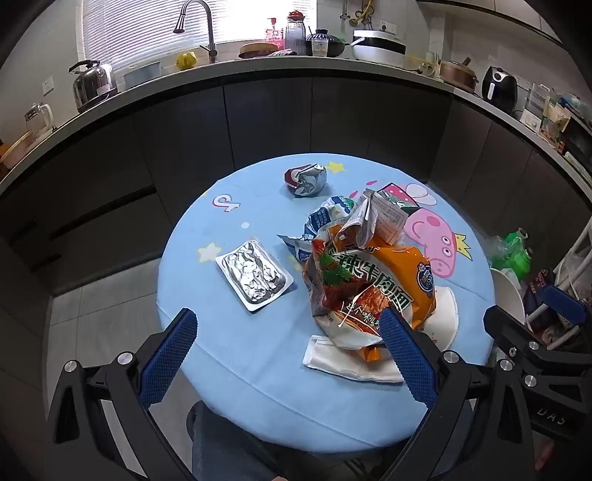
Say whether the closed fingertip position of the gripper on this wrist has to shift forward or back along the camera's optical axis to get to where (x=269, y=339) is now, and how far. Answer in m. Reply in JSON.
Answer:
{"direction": "forward", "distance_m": 0.110}

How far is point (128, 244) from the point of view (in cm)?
89.6

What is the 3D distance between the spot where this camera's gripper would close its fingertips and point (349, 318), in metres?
0.113

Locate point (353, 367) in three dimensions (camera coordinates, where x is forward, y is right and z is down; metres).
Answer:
(0.209, 0.066, 0.124)

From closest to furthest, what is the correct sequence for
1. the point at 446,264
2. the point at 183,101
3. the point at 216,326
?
the point at 216,326, the point at 446,264, the point at 183,101

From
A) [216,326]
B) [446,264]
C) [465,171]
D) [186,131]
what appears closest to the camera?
[216,326]

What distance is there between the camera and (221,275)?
0.298 metres

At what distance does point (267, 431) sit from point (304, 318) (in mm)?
139

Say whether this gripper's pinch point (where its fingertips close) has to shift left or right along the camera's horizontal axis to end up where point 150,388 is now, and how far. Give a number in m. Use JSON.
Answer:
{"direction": "left", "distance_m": 0.050}

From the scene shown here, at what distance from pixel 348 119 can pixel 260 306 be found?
37.56 inches

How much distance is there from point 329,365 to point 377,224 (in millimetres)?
171

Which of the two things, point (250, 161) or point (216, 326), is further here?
point (250, 161)

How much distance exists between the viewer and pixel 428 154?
4.110 ft

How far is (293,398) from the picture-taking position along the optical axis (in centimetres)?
19.5

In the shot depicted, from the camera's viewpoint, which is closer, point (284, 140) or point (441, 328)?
point (441, 328)

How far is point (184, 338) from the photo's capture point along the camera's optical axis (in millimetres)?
93

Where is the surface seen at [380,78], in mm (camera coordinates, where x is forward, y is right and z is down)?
(764, 414, -782)

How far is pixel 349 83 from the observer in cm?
75.2

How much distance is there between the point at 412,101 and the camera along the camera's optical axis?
900mm

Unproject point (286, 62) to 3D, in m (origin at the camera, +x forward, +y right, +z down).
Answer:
(0.614, -0.013, -0.669)

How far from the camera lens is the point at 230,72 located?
1.903 ft

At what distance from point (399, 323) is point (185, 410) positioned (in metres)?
0.915

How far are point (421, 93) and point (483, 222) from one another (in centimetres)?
90.5

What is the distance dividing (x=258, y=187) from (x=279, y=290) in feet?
0.767

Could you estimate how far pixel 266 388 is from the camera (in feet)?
0.662

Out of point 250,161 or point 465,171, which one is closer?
point 250,161

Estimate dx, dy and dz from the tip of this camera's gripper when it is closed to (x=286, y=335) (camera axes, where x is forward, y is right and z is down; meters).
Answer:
(0.113, -0.004, 0.063)
